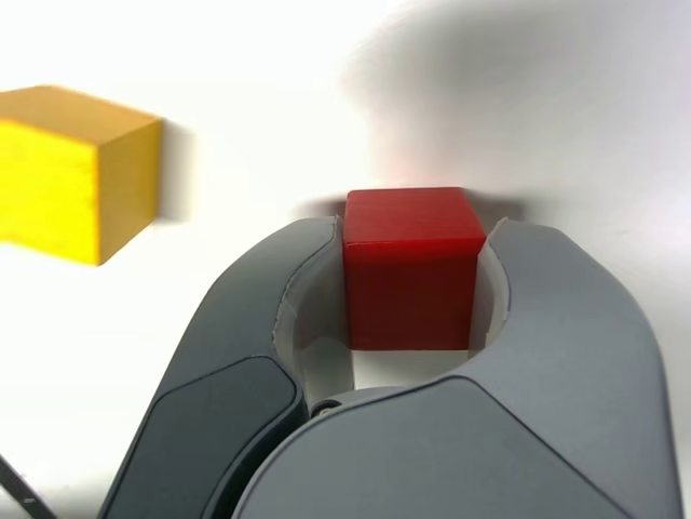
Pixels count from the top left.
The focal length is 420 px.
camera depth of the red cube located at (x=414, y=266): 11.0 centimeters
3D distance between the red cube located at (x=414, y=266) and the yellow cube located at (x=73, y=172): 9.7 centimeters
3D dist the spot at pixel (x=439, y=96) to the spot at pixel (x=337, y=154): 3.9 centimeters
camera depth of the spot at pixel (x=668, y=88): 13.0 centimeters
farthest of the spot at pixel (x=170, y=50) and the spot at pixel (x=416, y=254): the spot at pixel (x=170, y=50)
